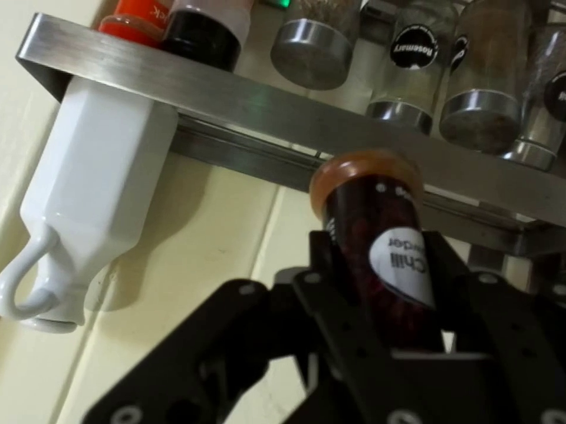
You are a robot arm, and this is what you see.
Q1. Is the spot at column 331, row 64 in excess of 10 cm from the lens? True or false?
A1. True

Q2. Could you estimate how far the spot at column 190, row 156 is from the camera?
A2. 28.6 cm

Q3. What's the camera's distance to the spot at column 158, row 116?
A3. 24.0 cm

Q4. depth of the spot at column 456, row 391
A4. 8.5 cm

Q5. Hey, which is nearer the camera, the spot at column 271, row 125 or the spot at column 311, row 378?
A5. The spot at column 311, row 378

